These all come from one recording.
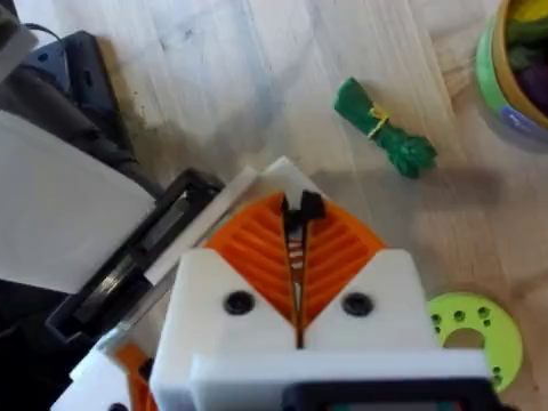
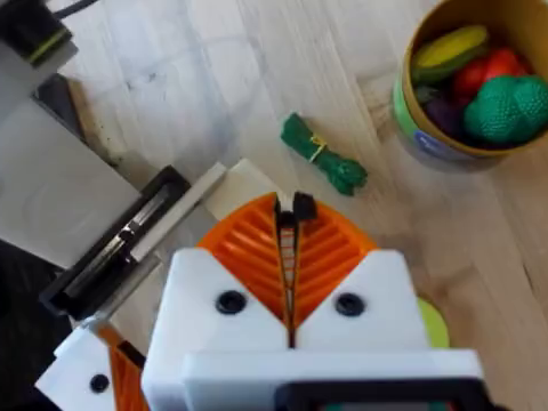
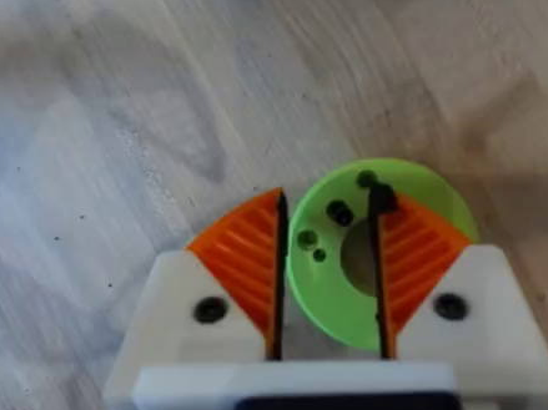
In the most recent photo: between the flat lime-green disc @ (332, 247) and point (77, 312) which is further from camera Point (77, 312), I'd say.
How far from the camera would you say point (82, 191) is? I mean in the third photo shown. Roughly 0.250 metres.
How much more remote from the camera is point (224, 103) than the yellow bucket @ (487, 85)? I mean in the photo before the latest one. Around 0.098 metres, I think.
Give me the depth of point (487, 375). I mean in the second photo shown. Somewhere near 0.409 metres.
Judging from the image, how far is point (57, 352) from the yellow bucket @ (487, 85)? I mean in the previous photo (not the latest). My estimate is 0.381 metres.
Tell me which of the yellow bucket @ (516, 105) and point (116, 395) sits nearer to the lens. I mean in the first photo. The nearer one is point (116, 395).
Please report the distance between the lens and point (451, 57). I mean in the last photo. About 0.225 metres from the camera.
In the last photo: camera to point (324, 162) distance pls Estimated at 0.233 metres.
